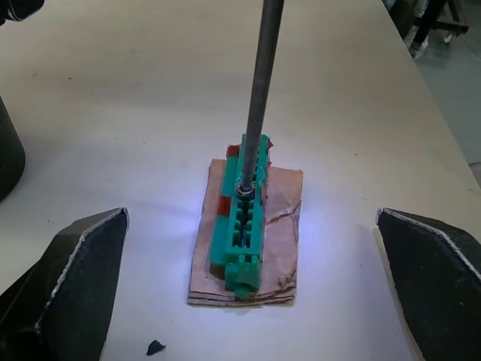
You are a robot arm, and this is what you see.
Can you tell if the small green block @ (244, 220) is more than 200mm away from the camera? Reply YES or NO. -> NO
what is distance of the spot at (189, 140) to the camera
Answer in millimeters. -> It's about 133mm away.
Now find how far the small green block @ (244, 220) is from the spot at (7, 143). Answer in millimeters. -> Approximately 74mm.
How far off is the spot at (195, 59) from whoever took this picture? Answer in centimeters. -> About 17.3cm.
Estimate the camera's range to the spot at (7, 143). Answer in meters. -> Approximately 0.106m.
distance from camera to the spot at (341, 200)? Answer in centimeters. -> Somewhere near 11.8cm.
